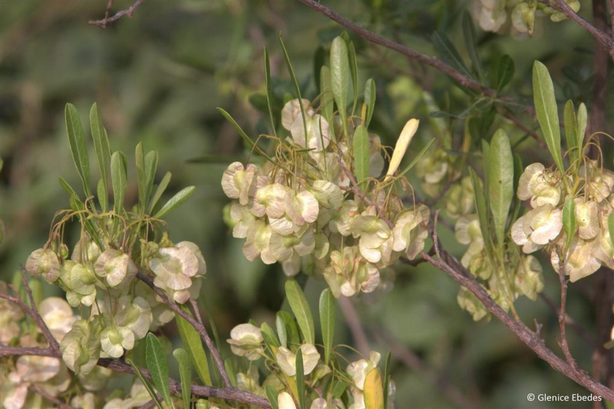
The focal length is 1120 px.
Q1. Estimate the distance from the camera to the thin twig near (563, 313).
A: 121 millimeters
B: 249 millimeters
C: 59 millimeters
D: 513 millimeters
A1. D: 513 millimeters

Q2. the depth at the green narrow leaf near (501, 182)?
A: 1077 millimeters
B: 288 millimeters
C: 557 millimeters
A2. C: 557 millimeters

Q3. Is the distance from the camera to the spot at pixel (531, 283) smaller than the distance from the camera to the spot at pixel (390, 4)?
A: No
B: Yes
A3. B: Yes

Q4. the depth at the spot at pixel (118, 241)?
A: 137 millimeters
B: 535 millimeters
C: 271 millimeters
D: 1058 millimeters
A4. B: 535 millimeters

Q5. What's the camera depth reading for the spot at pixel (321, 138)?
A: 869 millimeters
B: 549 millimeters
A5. B: 549 millimeters

